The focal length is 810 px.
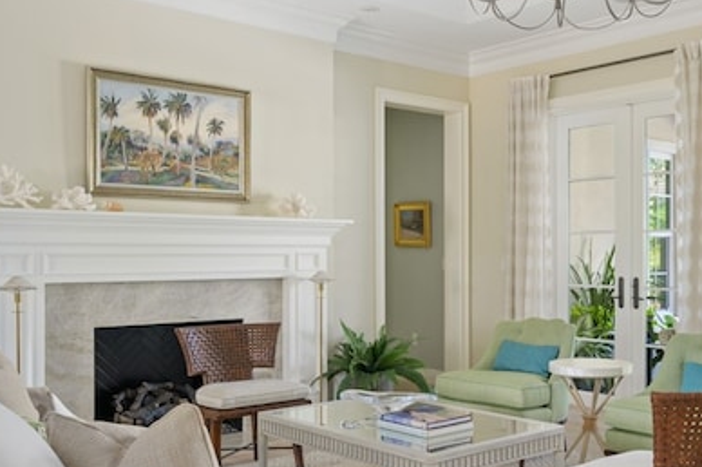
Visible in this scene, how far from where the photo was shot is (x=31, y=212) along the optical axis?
15.0 ft

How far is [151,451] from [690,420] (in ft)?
4.86

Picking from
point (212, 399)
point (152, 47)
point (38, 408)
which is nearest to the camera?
point (38, 408)

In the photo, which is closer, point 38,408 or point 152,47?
point 38,408

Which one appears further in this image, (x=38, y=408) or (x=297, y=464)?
(x=297, y=464)

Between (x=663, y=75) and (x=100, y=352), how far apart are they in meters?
4.23

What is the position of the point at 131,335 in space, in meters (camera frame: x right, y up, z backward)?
(-1.36, -0.64, -5.22)

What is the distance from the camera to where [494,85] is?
22.9 ft

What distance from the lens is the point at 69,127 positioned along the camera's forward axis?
195 inches

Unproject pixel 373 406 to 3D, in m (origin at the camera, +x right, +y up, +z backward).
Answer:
(0.11, -0.85, -3.94)

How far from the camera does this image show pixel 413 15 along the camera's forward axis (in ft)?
19.5

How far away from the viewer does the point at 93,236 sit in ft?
16.0

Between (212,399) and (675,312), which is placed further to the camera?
(675,312)

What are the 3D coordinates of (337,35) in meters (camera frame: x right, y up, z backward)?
(-0.09, 1.49, -6.20)

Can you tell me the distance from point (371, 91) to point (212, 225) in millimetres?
1992

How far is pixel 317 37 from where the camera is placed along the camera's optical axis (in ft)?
19.6

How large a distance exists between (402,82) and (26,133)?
121 inches

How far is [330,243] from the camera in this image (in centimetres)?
594

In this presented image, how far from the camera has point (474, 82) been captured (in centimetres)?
715

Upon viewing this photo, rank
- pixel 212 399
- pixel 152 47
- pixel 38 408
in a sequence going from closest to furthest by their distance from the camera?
1. pixel 38 408
2. pixel 212 399
3. pixel 152 47

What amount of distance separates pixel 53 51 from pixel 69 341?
65.9 inches

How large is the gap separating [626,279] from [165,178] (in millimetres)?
3374

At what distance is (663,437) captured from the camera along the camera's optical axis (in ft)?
7.49
